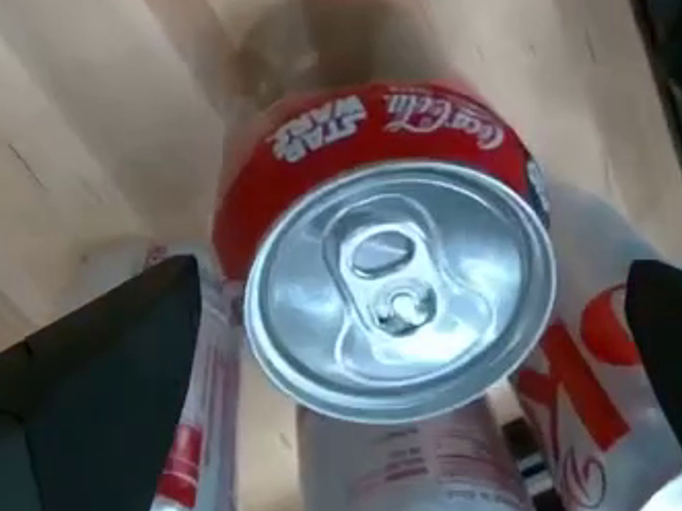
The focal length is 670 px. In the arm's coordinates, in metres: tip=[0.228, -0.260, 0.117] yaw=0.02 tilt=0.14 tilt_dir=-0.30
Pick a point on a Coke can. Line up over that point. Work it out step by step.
Coke can: at (380, 227)
Spot straight below the gripper: (413, 233)
Offset right in the picture ≈ -0.007 m
Offset up in the picture ≈ 0.001 m
Picture right, in the arm's axes = (cos(yaw), sin(yaw)) = (cos(0.02), sin(0.02)) = (1.000, 0.020)
Picture up, in the arm's axes = (-sin(yaw), cos(yaw)) = (-0.020, 1.000)
Move = offset right · picture right + offset up · picture up = -0.007 · (1.000, 0.020) + 0.001 · (-0.020, 1.000) = (-0.007, 0.001) m
New position = tip + move = (0.228, -0.260) + (-0.007, 0.001) = (0.221, -0.259) m
Length of the move = √((-0.007)² + 0.001²) = 0.007 m
Lined up already (within 0.02 m)? 0.007 < 0.02, so yes
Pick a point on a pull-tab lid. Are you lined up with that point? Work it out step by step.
Pull-tab lid: at (402, 275)
Spot straight below the gripper: (413, 233)
Offset right in the picture ≈ -0.002 m
Offset up in the picture ≈ -0.009 m
Picture right, in the arm's axes = (cos(yaw), sin(yaw)) = (cos(0.02), sin(0.02)) = (1.000, 0.020)
Picture up, in the arm's axes = (-sin(yaw), cos(yaw)) = (-0.020, 1.000)
Move = offset right · picture right + offset up · picture up = -0.002 · (1.000, 0.020) + (-0.009) · (-0.020, 1.000) = (-0.002, -0.009) m
New position = tip + move = (0.228, -0.260) + (-0.002, -0.009) = (0.226, -0.269) m
Length of the move = √((-0.002)² + (-0.009)²) = 0.009 m
Lined up (within 0.02 m)? 0.009 < 0.02, so yes
